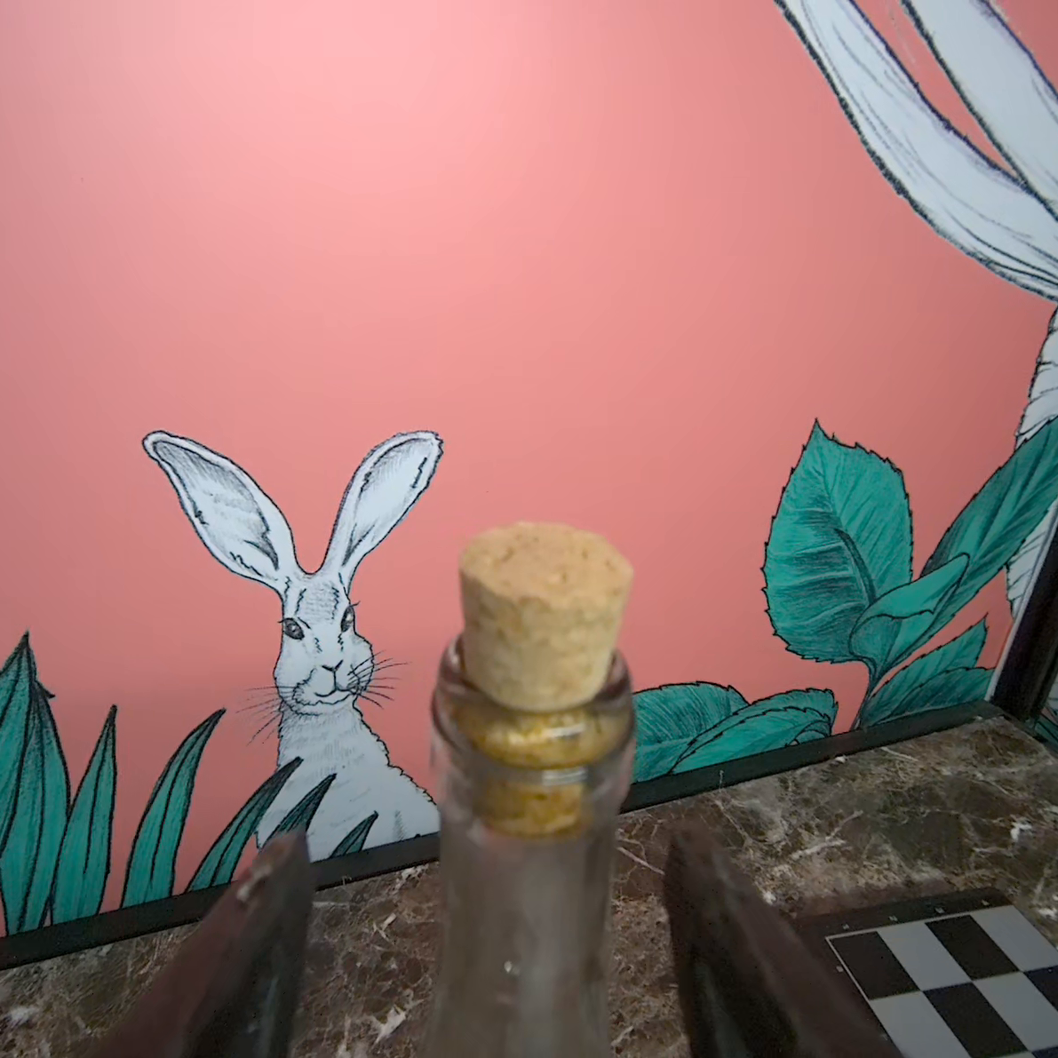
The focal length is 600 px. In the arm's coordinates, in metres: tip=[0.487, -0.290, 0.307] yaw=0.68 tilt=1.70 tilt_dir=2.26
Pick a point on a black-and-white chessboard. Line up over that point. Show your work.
Black-and-white chessboard: pixel (970, 990)
Going straight down, the gripper lands at: (480, 854)
Error right in the image ≈ 0.270 m
Error up in the image ≈ 0.151 m (measured parallel to the ground, though from here the point appears below the landing spot)
Image right, in the arm's axes = (cos(yaw), sin(yaw)) = (cos(0.68), sin(0.68)) = (0.778, 0.629)
Image up, in the arm's axes = (-sin(yaw), cos(yaw)) = (-0.629, 0.778)
Move = error right · image right + error up · image up = 0.270 · (0.778, 0.629) + 0.151 · (-0.629, 0.778) = (0.115, 0.287) m
New position = tip + move = (0.487, -0.290) + (0.115, 0.287) = (0.602, -0.003) m
Distance to move = √(0.115² + 0.287²) = 0.309 m
Lined up before the move (within 0.02 m)? 0.309 ≥ 0.02, so no
